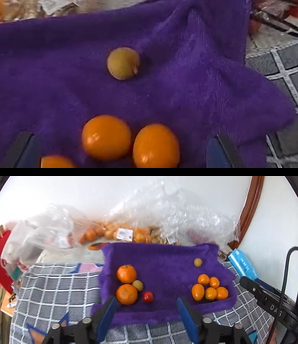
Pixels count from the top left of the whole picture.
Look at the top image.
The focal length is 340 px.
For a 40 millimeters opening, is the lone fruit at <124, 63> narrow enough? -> yes
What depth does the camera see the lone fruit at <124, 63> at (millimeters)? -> 278 millimeters
